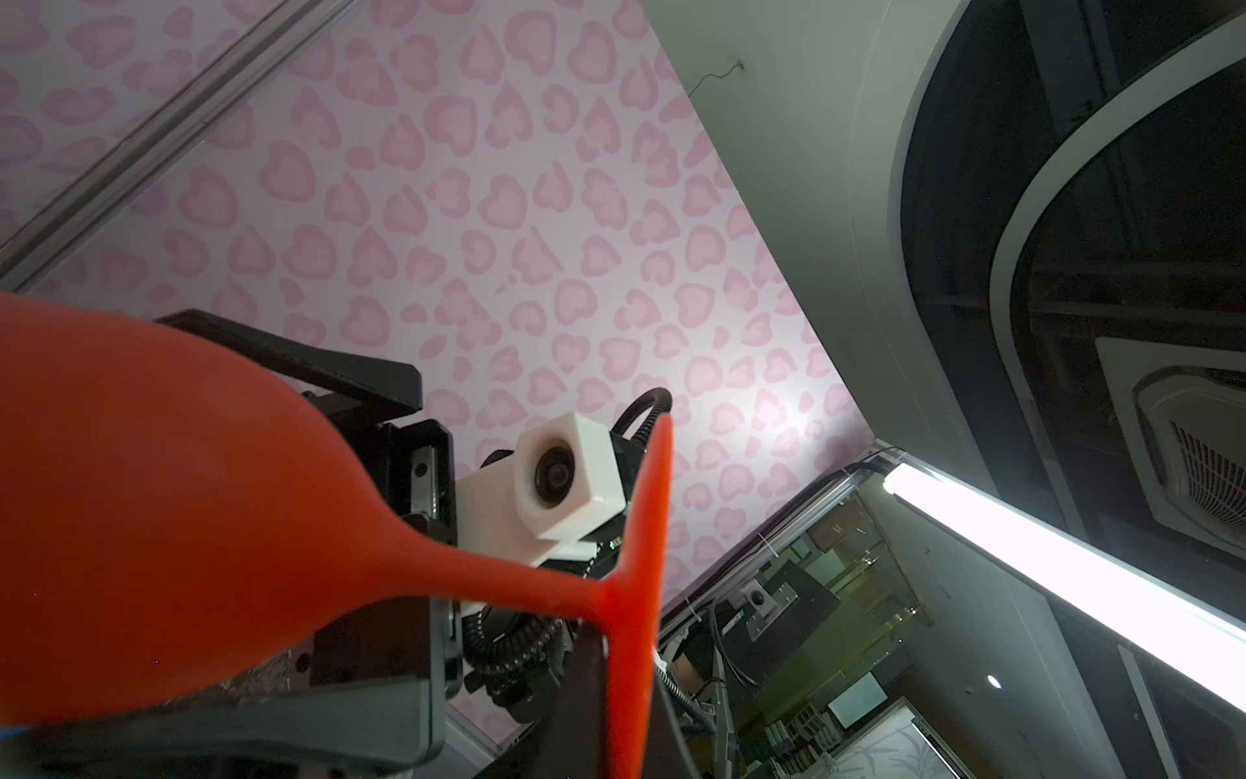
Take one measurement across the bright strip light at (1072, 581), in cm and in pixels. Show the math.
True span ≈ 6.9 cm
Opposite edges: (1062, 599), (1093, 548)
Span in the image = √((1093 − 1062)² + (599 − 548)²) = 60 px
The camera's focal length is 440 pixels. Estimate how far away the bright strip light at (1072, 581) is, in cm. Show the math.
Distance from the camera = focal length × true span / span in the image = 440 × 6.9 / 60 = 50.6 cm
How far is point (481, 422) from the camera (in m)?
0.721
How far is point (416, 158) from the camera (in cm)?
61.0
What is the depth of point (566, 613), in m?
0.087
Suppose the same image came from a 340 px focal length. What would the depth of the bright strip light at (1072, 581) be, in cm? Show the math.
Distance from the camera = focal length × true span / span in the image = 340 × 6.9 / 60 = 39.1 cm
